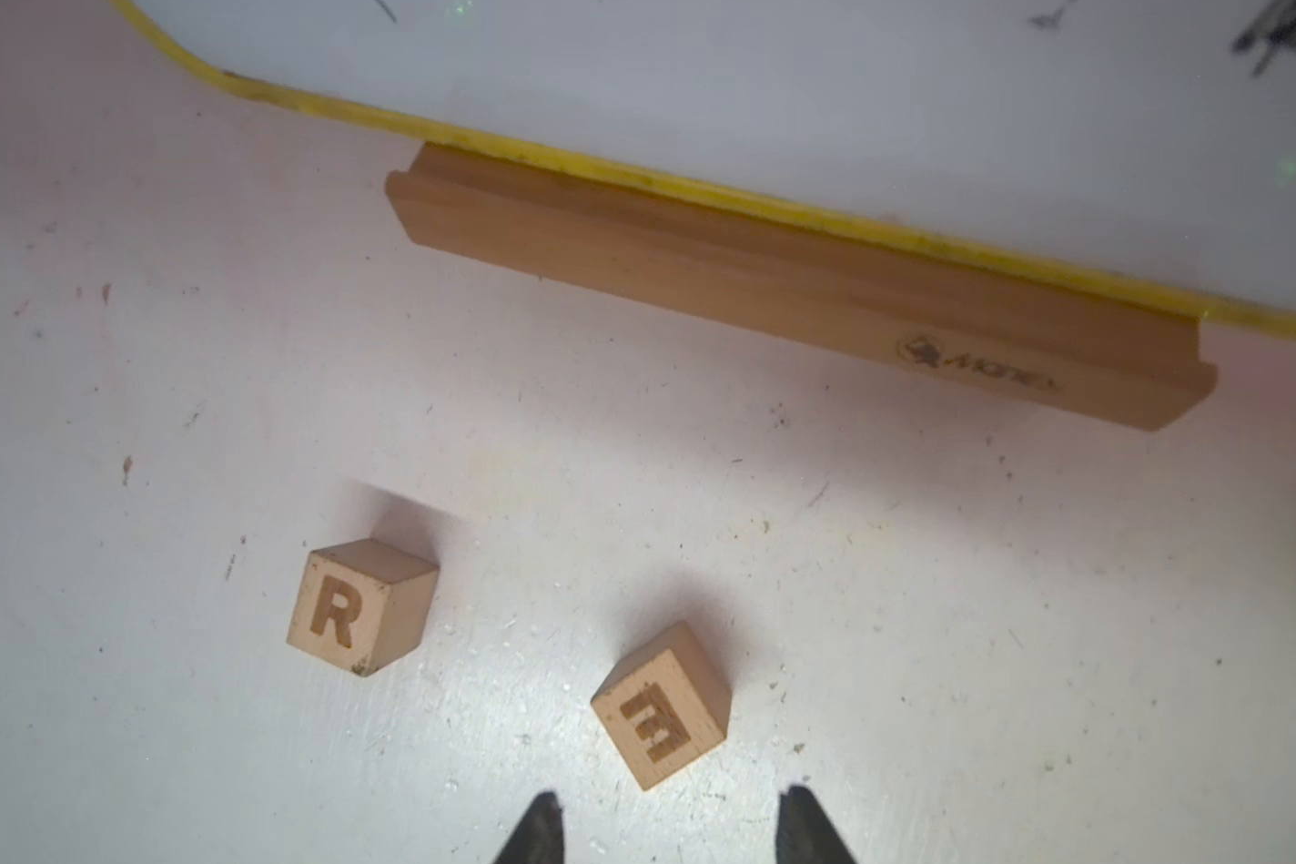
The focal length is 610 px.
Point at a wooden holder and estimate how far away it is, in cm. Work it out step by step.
Position in the image: (795, 289)
Opposite edges: (386, 193), (1215, 384)
Size in pixels = sqrt((1215 - 386)^2 + (384 - 193)^2) = 851 px
Actual size: about 20.3 cm
Depth = focal length * actual size / size in pixels = 610 * 20.3 / 851 = 14.6 cm
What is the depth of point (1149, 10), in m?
0.10
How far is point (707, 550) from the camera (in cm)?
20.4
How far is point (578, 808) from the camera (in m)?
0.21
